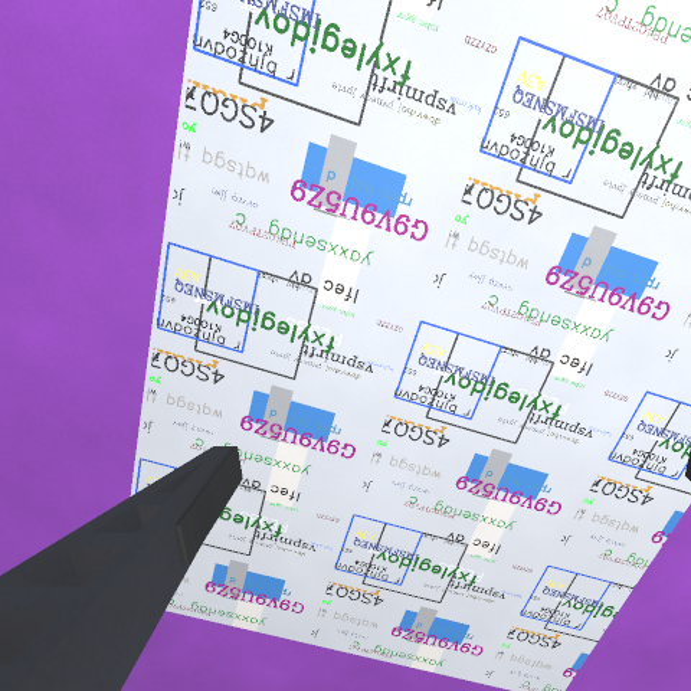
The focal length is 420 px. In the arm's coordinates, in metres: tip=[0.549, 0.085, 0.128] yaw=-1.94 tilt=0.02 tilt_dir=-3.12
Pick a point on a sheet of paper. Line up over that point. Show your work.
Sheet of paper: at (484, 300)
Where the gripper would land: (441, 362)
Error right in the image ≈ 0.014 m
Error up in the image ≈ 0.022 m
Image right, in the arm's axes = (cos(yaw), sin(yaw)) = (cos(-1.94), sin(-1.94)) = (-0.361, -0.933)
Image up, in the arm's axes = (-sin(yaw), cos(yaw)) = (0.933, -0.361)
Move = error right × image right + error up × image up = 0.014 × (-0.361, -0.933) + 0.022 × (0.933, -0.361) = (0.015, -0.021) m
Target = tip + move = (0.549, 0.085) + (0.015, -0.021) = (0.564, 0.064) m
Distance to move = √(0.015² + (-0.021)²) = 0.026 m
Lined up to begin with (within 0.02 m)? 0.026 ≥ 0.02, so no
